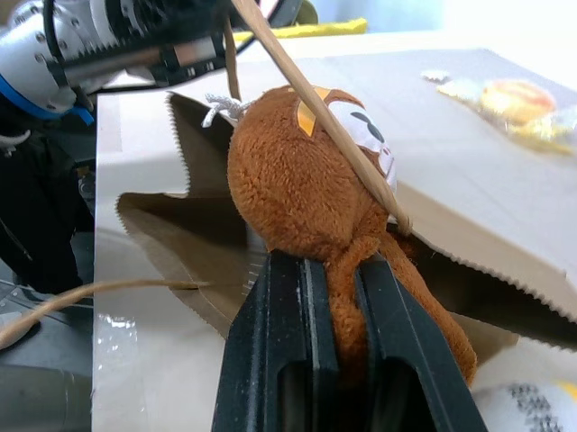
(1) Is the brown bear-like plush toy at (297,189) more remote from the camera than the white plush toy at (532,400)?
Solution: No.
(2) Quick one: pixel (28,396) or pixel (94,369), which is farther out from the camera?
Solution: pixel (28,396)
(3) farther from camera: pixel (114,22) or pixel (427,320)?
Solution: pixel (114,22)
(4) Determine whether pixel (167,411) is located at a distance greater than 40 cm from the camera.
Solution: No.
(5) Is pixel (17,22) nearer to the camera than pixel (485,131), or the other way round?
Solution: pixel (17,22)
